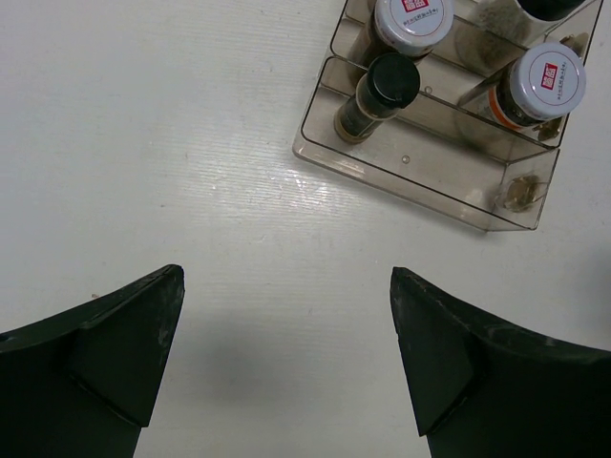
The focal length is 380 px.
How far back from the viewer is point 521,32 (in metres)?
0.33

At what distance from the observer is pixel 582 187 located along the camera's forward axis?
0.41 metres

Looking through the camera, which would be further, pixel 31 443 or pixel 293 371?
pixel 293 371

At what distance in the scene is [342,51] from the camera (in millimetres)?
380

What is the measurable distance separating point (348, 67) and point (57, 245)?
306mm

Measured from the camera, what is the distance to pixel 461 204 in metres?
0.39

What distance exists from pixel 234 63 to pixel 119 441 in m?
0.35

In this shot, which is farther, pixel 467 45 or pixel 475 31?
pixel 467 45

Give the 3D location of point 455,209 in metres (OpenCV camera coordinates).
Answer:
(0.165, -0.024, 0.391)

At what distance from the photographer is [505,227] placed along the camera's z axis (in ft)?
1.19

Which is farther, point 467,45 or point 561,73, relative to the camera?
point 467,45

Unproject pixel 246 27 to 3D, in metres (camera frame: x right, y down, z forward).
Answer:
(-0.051, -0.204, 0.370)

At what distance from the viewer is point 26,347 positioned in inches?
2.65

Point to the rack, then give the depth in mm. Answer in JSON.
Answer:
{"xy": [430, 176], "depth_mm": 389}

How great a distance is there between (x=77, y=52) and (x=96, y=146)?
0.296 ft

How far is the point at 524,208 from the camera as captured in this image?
0.35m

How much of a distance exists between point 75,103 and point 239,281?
0.738 ft

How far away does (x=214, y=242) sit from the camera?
1.171 feet
